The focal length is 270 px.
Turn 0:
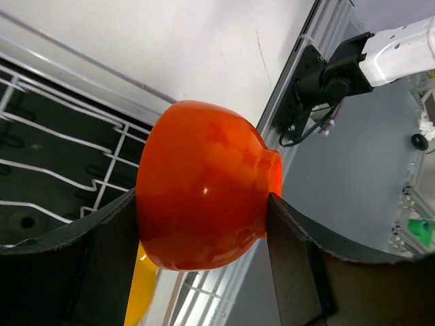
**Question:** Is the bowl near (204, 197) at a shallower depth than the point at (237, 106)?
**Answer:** yes

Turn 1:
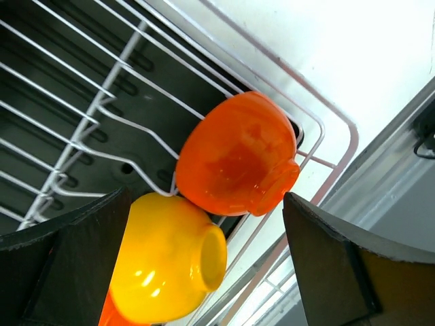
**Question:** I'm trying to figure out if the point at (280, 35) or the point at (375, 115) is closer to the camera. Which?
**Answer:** the point at (280, 35)

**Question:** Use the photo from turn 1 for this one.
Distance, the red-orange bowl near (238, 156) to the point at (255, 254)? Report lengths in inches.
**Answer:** 9.3 inches

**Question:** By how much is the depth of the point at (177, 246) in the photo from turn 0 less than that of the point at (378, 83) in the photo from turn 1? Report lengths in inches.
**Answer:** 8.6 inches

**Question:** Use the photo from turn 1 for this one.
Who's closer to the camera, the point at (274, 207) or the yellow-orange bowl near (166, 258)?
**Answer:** the yellow-orange bowl near (166, 258)

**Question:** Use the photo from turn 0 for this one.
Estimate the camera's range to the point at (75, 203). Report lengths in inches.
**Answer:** 12.0 inches

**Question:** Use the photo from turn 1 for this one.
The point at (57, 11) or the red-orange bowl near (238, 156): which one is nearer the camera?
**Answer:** the red-orange bowl near (238, 156)

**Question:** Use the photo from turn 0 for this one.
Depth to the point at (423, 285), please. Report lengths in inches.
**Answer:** 1.5 inches

